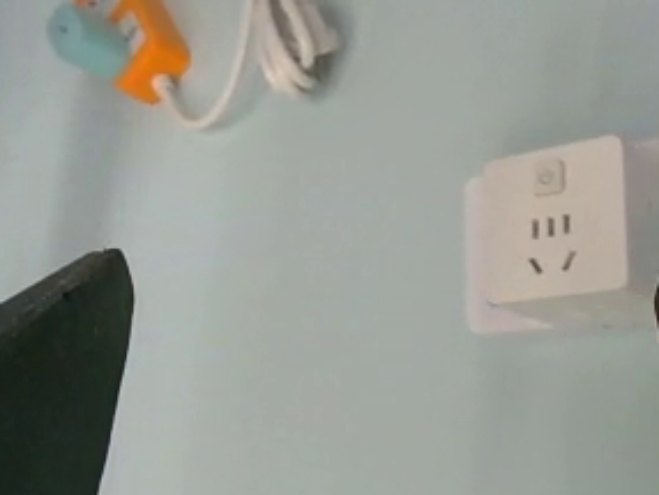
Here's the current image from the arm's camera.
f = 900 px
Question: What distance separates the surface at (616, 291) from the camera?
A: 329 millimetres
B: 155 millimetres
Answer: A

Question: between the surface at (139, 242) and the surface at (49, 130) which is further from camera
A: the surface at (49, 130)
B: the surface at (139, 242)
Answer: A

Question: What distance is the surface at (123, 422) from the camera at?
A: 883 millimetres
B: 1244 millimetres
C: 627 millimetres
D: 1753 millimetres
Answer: C

